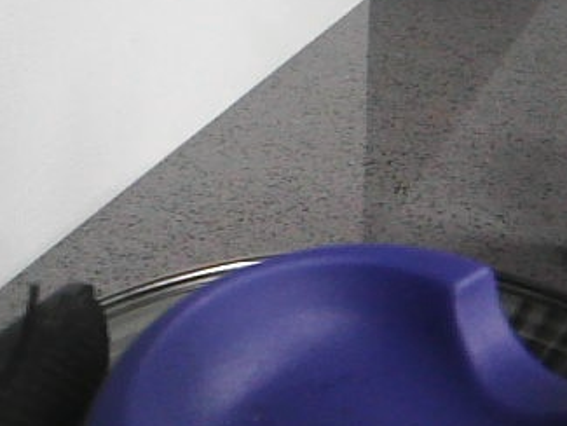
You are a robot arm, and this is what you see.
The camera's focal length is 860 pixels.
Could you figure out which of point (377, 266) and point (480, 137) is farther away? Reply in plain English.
Point (480, 137) is further away.
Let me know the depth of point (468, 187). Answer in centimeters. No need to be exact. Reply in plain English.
Around 49 centimeters.
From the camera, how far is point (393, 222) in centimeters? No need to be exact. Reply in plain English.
Approximately 46 centimeters.
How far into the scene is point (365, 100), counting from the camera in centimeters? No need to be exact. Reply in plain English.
57 centimeters from the camera.
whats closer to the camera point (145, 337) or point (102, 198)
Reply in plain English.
point (145, 337)
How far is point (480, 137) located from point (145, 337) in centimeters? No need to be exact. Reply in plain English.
Just about 45 centimeters.
